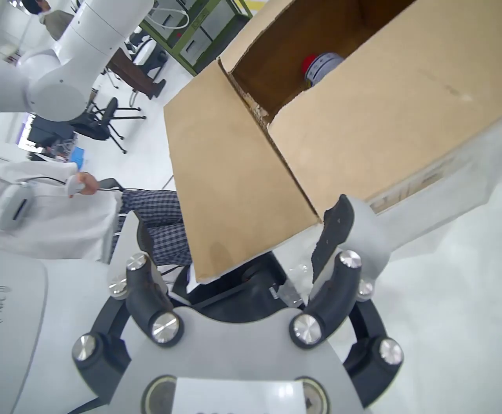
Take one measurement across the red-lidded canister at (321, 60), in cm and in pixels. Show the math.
Real size ≈ 5.9 cm
Edge pixels: (304, 76), (332, 52)
Size in the image = √((332 - 304)² + (76 - 52)²) = 37 px
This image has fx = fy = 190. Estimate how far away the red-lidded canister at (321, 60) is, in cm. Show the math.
Distance from the camera = focal length · real size / size in the image = 190 · 5.9 / 37 = 30.3 cm
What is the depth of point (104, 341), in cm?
6.4
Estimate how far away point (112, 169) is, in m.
2.748
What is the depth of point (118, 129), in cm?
300.9
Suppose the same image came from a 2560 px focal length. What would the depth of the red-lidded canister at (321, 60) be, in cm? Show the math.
Distance from the camera = focal length · real size / size in the image = 2560 · 5.9 / 37 = 408.2 cm
